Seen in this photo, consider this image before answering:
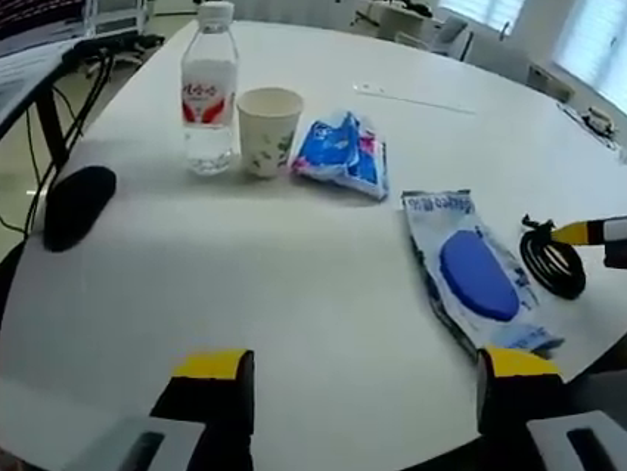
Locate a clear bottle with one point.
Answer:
(210, 84)

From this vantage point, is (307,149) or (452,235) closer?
(452,235)

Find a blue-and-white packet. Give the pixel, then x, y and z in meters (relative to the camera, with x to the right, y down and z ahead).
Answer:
(344, 154), at (0.035, -0.094, 0.353)

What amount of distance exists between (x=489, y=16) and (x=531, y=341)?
3842 mm

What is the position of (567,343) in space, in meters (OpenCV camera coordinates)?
(0.258, 0.121, 0.232)

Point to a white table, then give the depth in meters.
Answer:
(328, 291), 0.249 meters

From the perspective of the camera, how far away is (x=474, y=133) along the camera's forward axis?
0.53m

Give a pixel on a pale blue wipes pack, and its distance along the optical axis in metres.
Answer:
(475, 270), 0.271 metres

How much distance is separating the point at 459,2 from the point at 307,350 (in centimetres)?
442.1

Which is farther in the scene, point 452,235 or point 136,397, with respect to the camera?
point 452,235

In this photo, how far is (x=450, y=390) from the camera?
20.0 cm

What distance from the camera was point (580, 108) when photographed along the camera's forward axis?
5.679 ft

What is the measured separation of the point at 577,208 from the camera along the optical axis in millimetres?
426

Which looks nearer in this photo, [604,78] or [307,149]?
[307,149]

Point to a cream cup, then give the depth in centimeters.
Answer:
[269,129], 28.2 centimeters

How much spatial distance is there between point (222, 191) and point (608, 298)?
1.694 feet

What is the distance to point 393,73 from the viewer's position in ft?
2.27

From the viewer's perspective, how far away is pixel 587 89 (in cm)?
161.2

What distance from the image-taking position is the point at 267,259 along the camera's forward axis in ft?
0.86

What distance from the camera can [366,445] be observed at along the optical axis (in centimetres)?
17.0

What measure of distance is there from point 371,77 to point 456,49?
8.269 ft

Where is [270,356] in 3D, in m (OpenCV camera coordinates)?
(-0.032, 0.084, 0.206)
